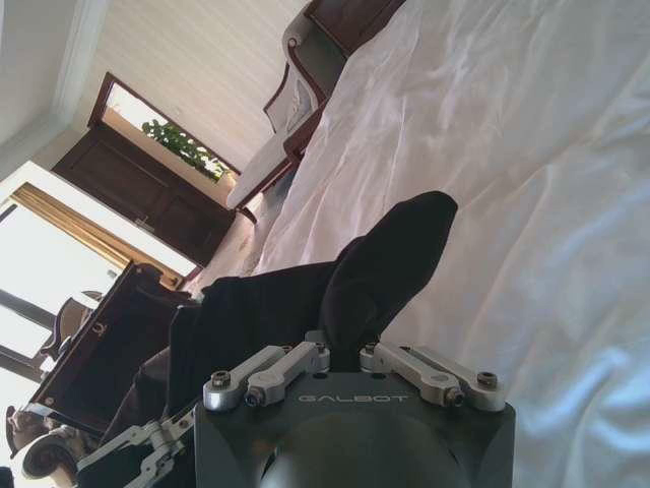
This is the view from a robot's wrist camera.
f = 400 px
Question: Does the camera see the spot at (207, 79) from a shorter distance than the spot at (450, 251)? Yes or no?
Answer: No.

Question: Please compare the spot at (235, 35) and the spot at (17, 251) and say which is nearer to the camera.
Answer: The spot at (235, 35) and the spot at (17, 251) differ in depth, and the closer of them is the spot at (235, 35).

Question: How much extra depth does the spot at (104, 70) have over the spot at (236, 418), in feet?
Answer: Relative to the spot at (236, 418), the spot at (104, 70) is further back by 13.0 ft.

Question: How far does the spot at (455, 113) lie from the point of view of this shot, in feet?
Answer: Measured from the camera, the spot at (455, 113) is 1.8 ft away.

